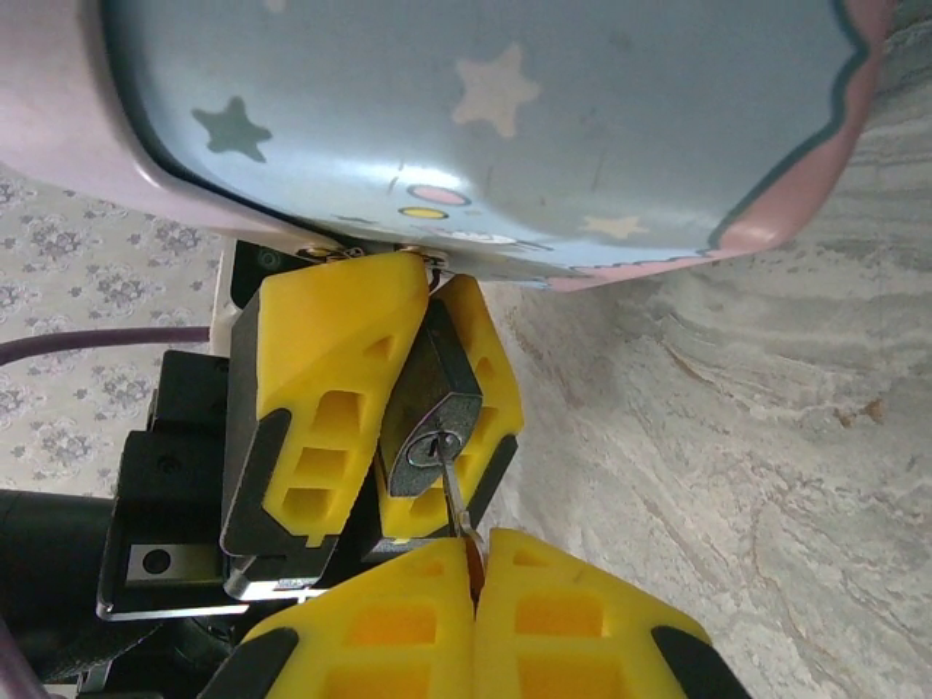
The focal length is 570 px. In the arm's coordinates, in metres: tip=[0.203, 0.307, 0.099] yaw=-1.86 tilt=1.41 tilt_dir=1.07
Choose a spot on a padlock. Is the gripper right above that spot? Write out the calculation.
Padlock: pixel (431, 412)
Where the gripper would land: (903, 513)
Error right in the image ~ -0.018 m
Error up in the image ~ 0.021 m
Image right, in the arm's axes = (cos(yaw), sin(yaw)) = (cos(-1.86), sin(-1.86)) = (-0.285, -0.958)
Image up, in the arm's axes = (-sin(yaw), cos(yaw)) = (0.958, -0.285)
Move = error right * image right + error up * image up = -0.018 * (-0.285, -0.958) + 0.021 * (0.958, -0.285) = (0.025, 0.011) m
New position = tip + move = (0.203, 0.307) + (0.025, 0.011) = (0.228, 0.318) m
Distance to move = sqrt(0.025**2 + 0.011**2) = 0.027 m
Lined up (within 0.02 m)? 0.027 >= 0.02, so no
